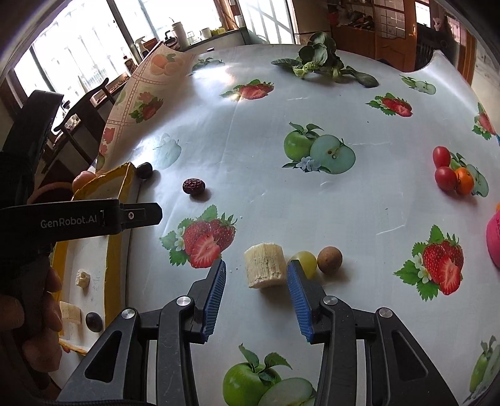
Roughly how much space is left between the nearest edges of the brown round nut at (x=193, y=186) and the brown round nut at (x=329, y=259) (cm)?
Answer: 15
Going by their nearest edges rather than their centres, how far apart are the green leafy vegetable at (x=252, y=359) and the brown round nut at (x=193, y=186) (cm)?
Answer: 17
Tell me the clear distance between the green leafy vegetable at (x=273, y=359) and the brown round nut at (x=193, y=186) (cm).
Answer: 19
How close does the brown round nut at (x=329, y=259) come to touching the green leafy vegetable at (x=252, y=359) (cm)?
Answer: 9
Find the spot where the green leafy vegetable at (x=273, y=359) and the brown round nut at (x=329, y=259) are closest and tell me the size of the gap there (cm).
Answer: 8
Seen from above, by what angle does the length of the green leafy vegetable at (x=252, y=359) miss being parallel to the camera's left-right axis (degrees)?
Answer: 60
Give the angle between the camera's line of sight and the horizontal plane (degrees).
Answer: 52
